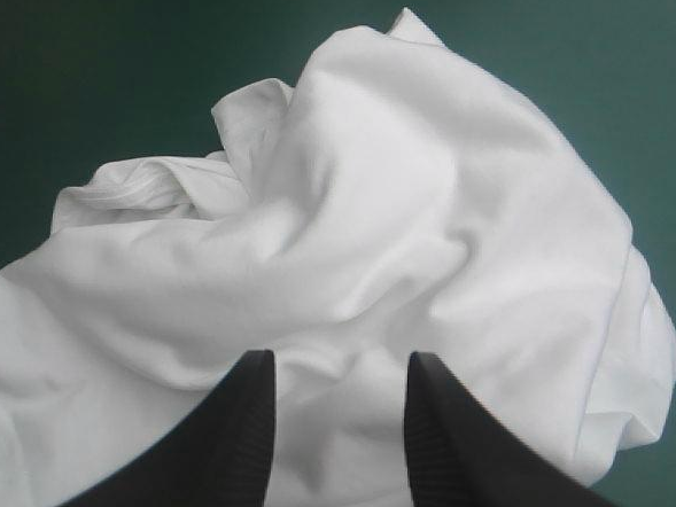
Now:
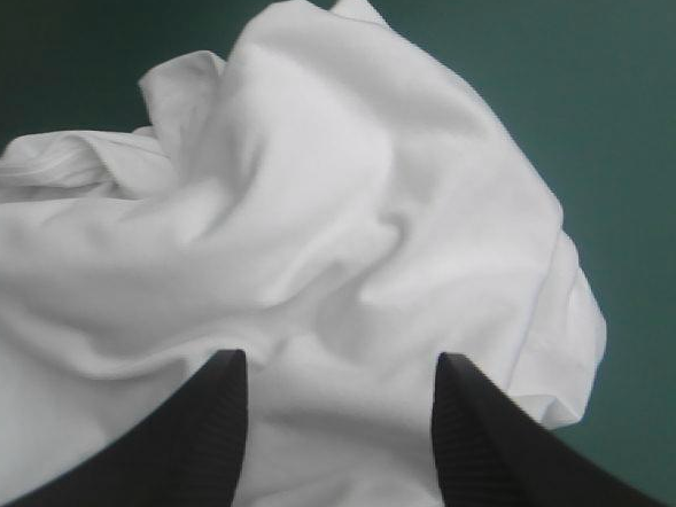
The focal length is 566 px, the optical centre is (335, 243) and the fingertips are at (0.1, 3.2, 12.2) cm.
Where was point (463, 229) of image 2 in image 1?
[531, 246]
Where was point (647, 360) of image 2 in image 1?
out of view
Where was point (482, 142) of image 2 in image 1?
[548, 159]
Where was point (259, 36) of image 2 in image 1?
[325, 63]
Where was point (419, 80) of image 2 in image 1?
[482, 99]
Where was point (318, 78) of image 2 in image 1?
[382, 100]
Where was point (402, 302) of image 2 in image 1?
[473, 318]
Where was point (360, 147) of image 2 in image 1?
[426, 166]
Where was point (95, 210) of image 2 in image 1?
[178, 230]
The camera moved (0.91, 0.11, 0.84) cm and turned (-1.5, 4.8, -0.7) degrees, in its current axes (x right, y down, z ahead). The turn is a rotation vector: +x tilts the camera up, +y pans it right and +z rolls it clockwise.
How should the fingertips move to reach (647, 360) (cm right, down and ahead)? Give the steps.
In image 1: out of view, so can't triangulate
Depth ≈ 27.6 cm
Right of the camera = (x − centre x) × depth ÷ focal length = (647 − 335) × 27.6 ÷ 566 = 15.2 cm
Down from the camera = (y − centre y) × depth ÷ focal length = (360 − 243) × 27.6 ÷ 566 = 5.7 cm
Offset = (right, down, depth) − fingertips = (15.2, 5.7, 27.6) − (0.1, 3.2, 12.2) = (15.1, 2.5, 15.4) cm
Is that point where the fingertips would close? no
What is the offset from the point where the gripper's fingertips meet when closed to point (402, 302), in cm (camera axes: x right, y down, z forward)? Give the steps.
In image 1: (473, 318)
Lens distortion: small
Without the rotation = (473, 318) rotated by (1.5, -4.8, 0.7) degrees = (422, 303)
Shift in x = 422 − 402 = 20 px
Pixels from centre = 422 − 335 = 87 px
Depth = (focal length × move right − pixels from centre × move ahead) ÷ shift = (566 × 0.91 − 87 × 0.84) ÷ 20 = (515.06 − 73.08) ÷ 20 = 441.98 ÷ 20 = 22.1 cm
Right of the camera = (x − centre x) × depth ÷ focal length = (402 − 335) × 22.1 ÷ 566 = 2.6 cm
Down from the camera = (y − centre y) × depth ÷ focal length = (302 − 243) × 22.1 ÷ 566 = 2.3 cm
Offset = (right, down, depth) − fingertips = (2.6, 2.3, 22.1) − (0.1, 3.2, 12.2) = (2.5, -0.9, 9.9) cm
Is that point where the fingertips would close? no
